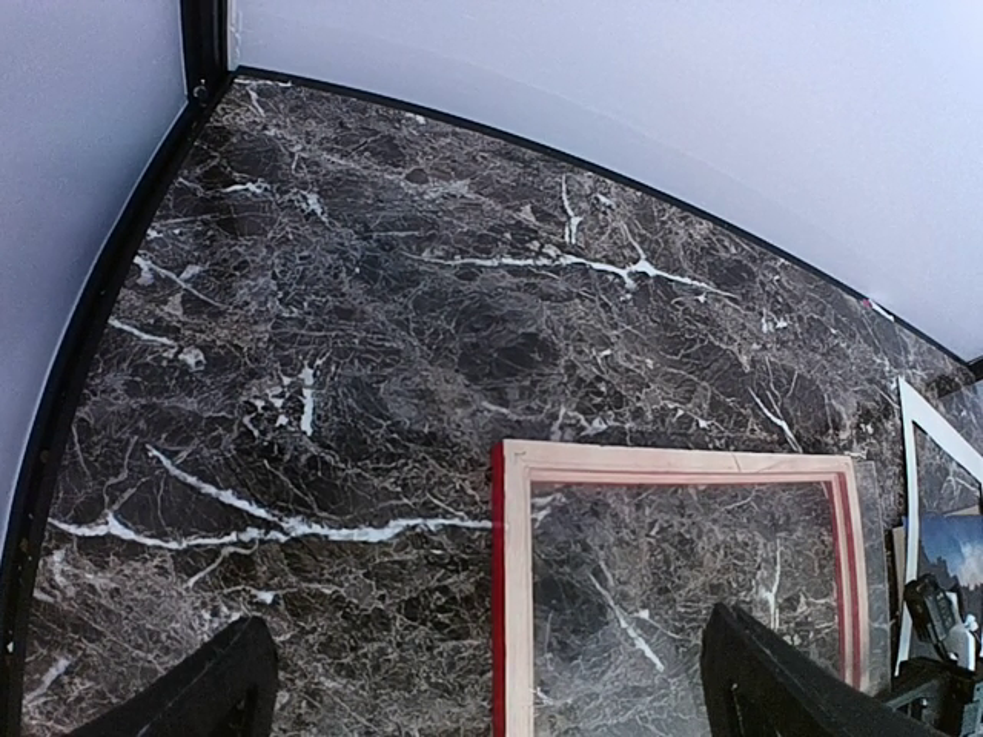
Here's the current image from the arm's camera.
fingertips → the pane located at <633, 561> - 24 cm.
